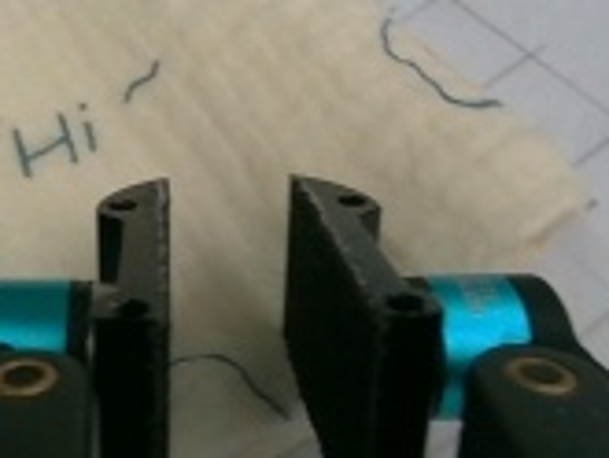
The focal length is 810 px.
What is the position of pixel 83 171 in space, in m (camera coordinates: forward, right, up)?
(0.107, -0.030, 0.008)

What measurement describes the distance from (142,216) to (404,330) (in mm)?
29

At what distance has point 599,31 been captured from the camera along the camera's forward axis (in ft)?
0.481

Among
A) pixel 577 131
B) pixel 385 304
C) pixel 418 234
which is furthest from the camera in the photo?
pixel 577 131

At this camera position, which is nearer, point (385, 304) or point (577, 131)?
point (385, 304)

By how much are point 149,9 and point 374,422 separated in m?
0.075

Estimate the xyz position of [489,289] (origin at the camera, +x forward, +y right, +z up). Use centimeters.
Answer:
(8.2, 1.7, -0.6)

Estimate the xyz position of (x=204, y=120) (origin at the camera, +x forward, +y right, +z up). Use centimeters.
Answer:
(11.0, -1.4, 1.5)

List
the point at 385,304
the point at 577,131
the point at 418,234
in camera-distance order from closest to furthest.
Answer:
the point at 385,304
the point at 418,234
the point at 577,131

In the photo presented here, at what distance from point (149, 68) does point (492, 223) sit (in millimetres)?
52

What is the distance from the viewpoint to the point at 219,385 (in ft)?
0.308

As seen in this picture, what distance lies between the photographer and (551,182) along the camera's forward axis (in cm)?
10.2

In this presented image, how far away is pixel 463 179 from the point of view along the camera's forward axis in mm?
102

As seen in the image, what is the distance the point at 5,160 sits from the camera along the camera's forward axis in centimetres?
10.7

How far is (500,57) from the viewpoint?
143mm

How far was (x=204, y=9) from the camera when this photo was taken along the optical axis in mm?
116

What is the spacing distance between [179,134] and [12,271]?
0.097 ft

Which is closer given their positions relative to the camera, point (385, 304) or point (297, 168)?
point (385, 304)

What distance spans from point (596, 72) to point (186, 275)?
0.081 metres

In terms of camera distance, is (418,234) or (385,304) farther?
(418,234)

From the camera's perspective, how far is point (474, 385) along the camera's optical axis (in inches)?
2.82

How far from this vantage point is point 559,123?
0.136 m
